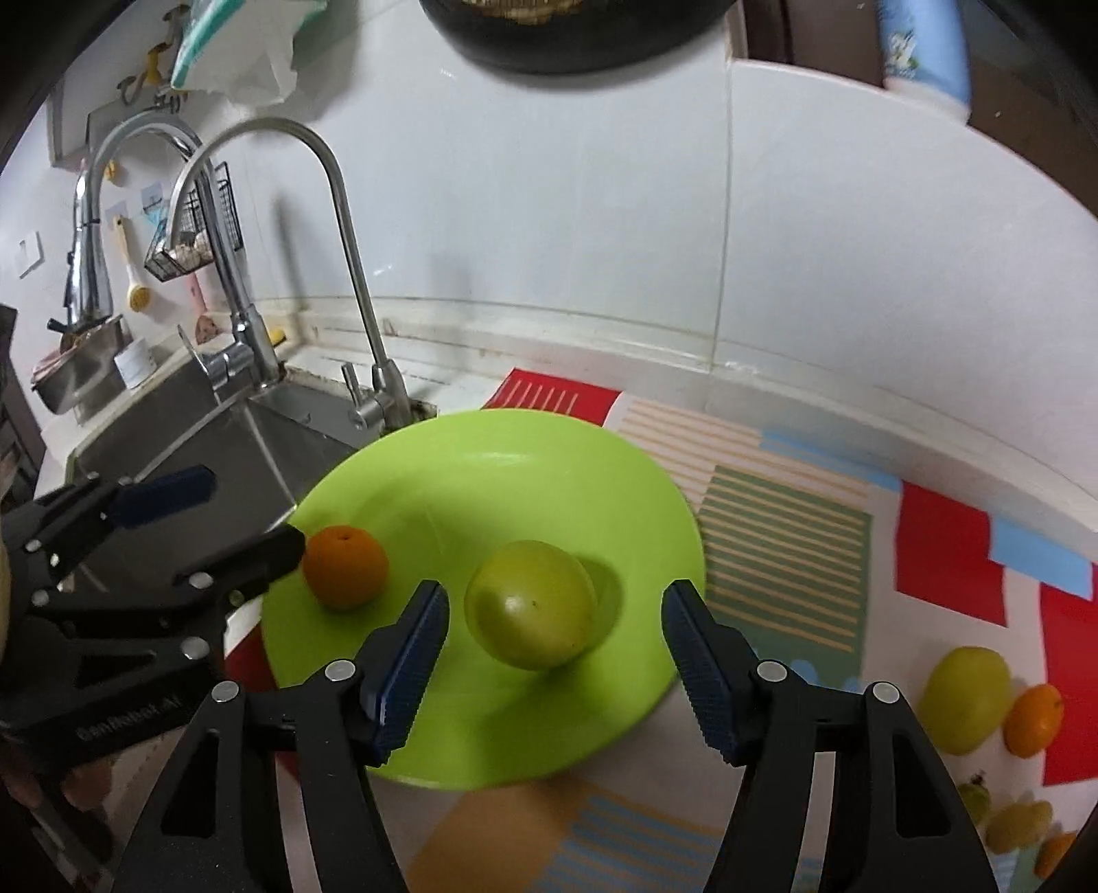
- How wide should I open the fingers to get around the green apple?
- Approximately 49 millimetres.
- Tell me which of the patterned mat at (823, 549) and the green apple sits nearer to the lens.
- The green apple.
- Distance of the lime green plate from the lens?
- Approximately 253 millimetres.
